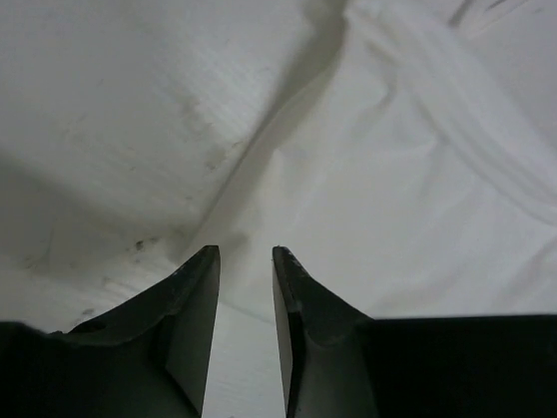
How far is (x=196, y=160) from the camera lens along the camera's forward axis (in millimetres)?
155

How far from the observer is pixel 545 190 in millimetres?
281

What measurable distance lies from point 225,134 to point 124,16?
0.055 metres

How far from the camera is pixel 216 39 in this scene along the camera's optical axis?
0.146m

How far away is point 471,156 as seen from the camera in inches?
9.19

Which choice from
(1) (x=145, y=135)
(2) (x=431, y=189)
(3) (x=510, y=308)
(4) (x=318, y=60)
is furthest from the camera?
(3) (x=510, y=308)

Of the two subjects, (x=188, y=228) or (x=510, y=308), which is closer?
(x=188, y=228)

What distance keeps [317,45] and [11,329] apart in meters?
0.160

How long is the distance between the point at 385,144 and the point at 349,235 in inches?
1.97

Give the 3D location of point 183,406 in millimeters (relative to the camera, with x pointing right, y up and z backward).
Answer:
(-24, -50, -96)

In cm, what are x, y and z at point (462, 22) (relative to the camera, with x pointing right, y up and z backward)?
(9.3, 9.5, -20.2)

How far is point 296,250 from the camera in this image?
0.192 meters

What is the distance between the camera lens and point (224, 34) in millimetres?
147

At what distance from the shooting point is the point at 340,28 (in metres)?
0.170

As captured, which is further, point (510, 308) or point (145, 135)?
point (510, 308)

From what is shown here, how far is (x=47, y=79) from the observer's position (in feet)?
0.405

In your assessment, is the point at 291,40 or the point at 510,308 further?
the point at 510,308

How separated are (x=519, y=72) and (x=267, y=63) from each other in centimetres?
16.4

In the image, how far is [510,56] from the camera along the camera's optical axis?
0.226 metres

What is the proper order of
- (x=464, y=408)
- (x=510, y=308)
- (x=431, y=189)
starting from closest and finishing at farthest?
(x=464, y=408)
(x=431, y=189)
(x=510, y=308)

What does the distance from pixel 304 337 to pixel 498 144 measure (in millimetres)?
222

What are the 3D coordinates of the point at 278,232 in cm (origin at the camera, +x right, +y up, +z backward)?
(0.0, -1.1, -18.4)

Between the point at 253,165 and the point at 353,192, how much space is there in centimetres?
5.8
